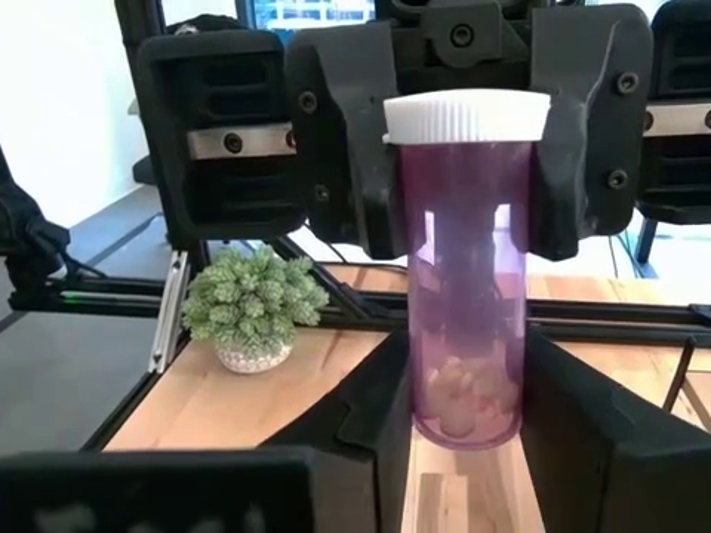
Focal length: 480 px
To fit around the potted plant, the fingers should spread 120 mm.
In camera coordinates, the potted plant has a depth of 516 mm.
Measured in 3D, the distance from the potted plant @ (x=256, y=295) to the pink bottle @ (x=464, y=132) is 476 mm.
